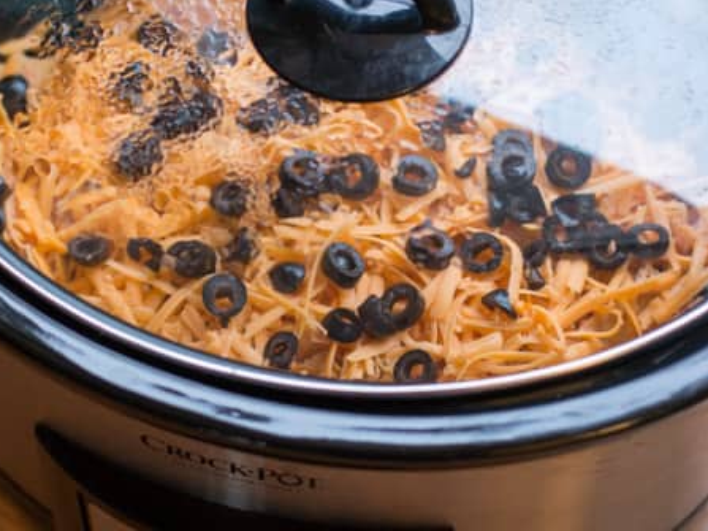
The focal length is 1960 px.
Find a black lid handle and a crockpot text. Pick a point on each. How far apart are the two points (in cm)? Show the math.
Black lid handle: at (360, 11), depth ≈ 61.8 cm
Crockpot text: at (232, 466), depth ≈ 56.2 cm
Difference in the image plane ≈ 14.2 cm
Depth difference = 61.8 - 56.2 = 5.6 cm
Total distance = sqrt(difference in the image plane^2 + depth difference^2) = sqrt(14.2^2 + 5.6^2) = 15.3 cm
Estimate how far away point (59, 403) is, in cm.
58.3
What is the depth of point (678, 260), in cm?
60.2
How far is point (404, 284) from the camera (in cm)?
59.7
